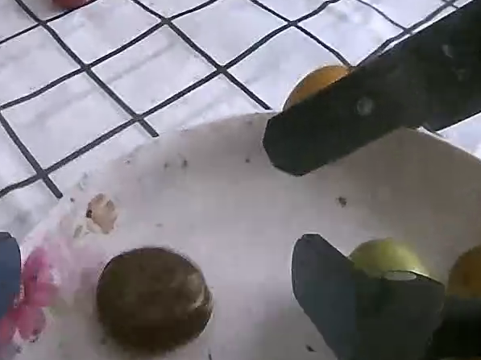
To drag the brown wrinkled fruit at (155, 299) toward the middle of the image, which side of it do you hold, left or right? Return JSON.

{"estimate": "right"}

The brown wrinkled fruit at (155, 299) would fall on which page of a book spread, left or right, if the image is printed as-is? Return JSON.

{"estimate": "left"}

